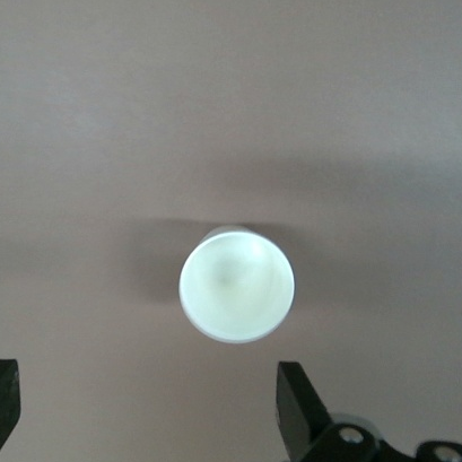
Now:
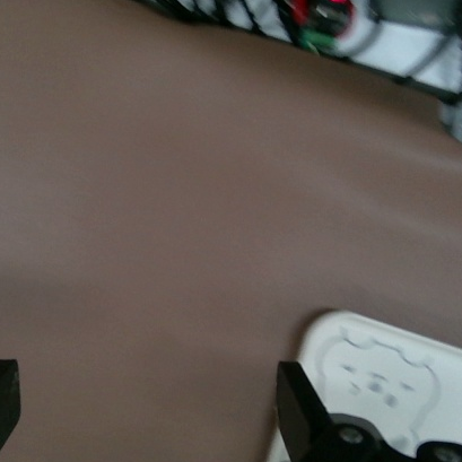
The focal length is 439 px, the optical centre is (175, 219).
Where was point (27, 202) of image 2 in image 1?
[338, 8]
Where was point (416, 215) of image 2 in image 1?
out of view
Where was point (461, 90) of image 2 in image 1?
out of view
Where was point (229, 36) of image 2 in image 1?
out of view
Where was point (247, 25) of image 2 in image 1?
out of view
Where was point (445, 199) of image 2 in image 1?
out of view
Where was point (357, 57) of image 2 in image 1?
out of view
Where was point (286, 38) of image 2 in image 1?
out of view
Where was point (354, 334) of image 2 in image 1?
out of view
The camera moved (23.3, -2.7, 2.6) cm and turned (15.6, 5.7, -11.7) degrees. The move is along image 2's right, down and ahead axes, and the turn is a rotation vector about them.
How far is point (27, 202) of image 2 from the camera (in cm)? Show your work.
Same point in image 1: (338, 8)
Lens distortion: small
With the camera's turn undone = (338, 8) rotated by (-15.6, -5.7, 11.7) degrees = (303, 173)
Shift in x = 303 - 27 = 276 px
Pixels from centre = 303 - 175 = 128 px
Depth = (focal length * move right - pixels from centre * move ahead) / shift = (439 * 23.3 - 128 * 2.6) / 276 = (10228.7 - 332.8) / 276 = 9895.9 / 276 = 35.9 cm
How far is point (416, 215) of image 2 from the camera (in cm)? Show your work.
Same point in image 1: out of view, so can't triangulate
Depth by eye ≈ 37.1 cm
